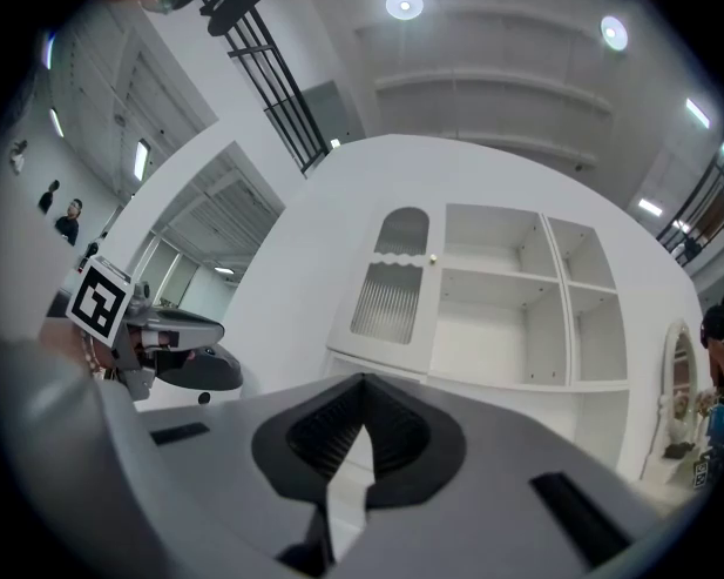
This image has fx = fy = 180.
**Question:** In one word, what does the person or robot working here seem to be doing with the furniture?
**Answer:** Opening

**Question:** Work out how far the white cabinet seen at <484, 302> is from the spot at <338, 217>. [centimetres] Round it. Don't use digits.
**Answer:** One hundred six centimetres

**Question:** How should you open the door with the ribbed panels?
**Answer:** Grip the small knob and pull gently.

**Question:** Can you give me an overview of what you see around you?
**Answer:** I'm facing a white unit with open, empty shelves and an arched door with ribbed panels, set against a white wall. To the left is another gripper-like device with a black-and-white square marker, and to the right is an ornate white-framed mirror. Above are a pale ceiling with lights and some black railings.

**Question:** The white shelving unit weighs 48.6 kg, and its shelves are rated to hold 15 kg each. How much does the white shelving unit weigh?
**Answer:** The white shelving unit weighs 48.6 kg.

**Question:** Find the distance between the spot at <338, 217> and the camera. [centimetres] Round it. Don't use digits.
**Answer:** One hundred twenty-two centimetres

